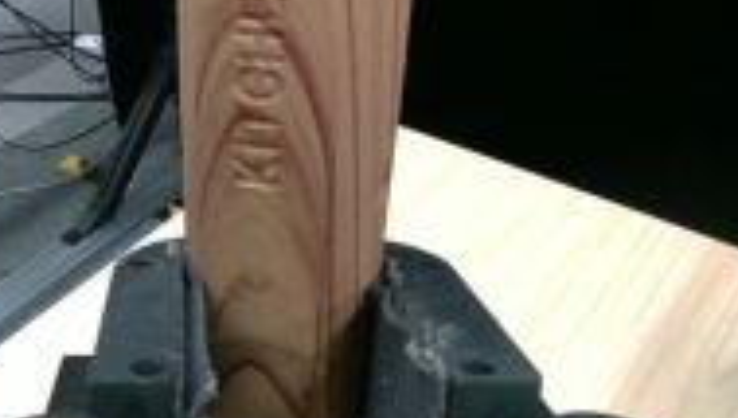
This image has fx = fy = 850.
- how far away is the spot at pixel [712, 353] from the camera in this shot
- 54 centimeters, roughly.
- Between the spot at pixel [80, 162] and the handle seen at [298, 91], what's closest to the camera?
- The handle seen at [298, 91] is nearer the lens.
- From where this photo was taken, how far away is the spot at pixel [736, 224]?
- It's roughly 107 centimeters from the lens.
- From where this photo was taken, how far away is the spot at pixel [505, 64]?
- It's roughly 111 centimeters from the lens.
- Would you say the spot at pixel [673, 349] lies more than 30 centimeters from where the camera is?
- yep
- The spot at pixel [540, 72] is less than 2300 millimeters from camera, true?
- yep
